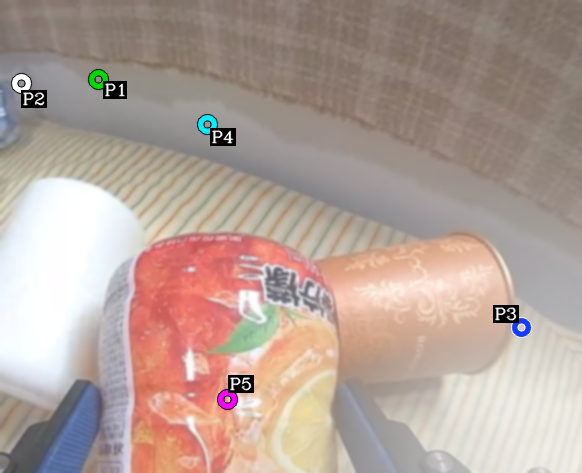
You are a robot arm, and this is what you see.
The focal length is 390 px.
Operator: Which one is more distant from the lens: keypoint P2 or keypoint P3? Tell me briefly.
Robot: Keypoint P2 lies farther out.
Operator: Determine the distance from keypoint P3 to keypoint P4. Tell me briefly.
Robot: 9.9 inches
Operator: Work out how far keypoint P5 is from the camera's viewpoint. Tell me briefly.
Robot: Its depth is about 3.3 inches.
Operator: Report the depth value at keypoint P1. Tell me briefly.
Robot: 10.2 inches.
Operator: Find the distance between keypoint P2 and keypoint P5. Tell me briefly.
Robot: That's roughly 14.4 inches.
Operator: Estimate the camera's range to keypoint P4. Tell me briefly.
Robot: Estimated at 10.3 inches.
